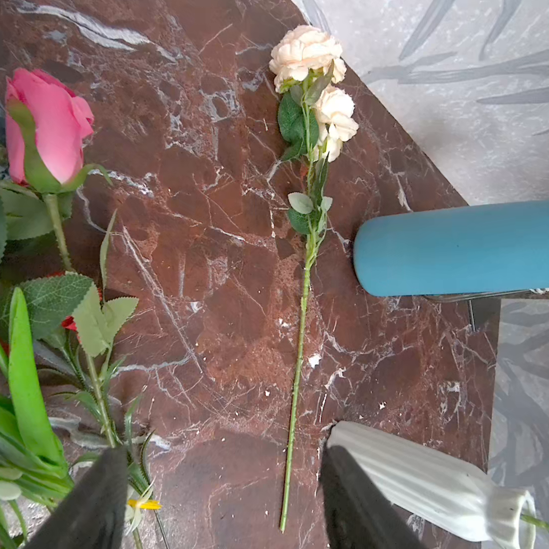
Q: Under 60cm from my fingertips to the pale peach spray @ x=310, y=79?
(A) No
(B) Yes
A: B
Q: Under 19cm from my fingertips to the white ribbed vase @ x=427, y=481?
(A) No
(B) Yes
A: A
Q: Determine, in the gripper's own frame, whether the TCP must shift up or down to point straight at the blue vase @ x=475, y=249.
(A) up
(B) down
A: B
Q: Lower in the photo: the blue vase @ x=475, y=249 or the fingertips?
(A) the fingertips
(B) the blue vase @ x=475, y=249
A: A
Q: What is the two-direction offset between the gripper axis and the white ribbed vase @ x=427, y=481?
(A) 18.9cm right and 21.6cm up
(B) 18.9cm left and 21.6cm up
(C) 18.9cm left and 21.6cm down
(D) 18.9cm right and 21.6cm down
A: D
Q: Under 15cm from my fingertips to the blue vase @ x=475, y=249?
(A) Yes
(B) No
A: B
